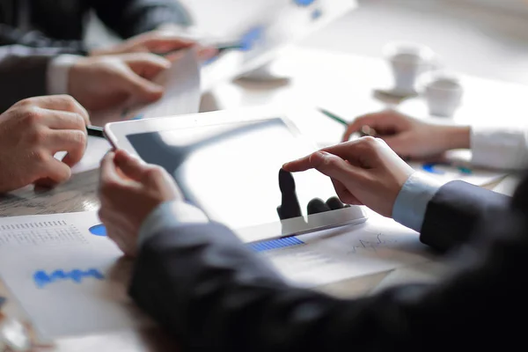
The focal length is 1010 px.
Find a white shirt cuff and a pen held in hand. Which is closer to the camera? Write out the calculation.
White shirt cuff: at (169, 218), depth ≈ 87.4 cm
Pen held in hand: at (344, 122), depth ≈ 133.0 cm
Comparison: 87.4 < 133.0
Closer to the camera: white shirt cuff
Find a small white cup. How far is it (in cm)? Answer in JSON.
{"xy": [408, 64], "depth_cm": 149.9}
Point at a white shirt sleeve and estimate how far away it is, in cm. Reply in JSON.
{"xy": [60, 73], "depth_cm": 134.2}
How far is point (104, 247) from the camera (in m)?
0.96
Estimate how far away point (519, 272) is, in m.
0.75
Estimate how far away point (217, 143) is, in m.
1.05
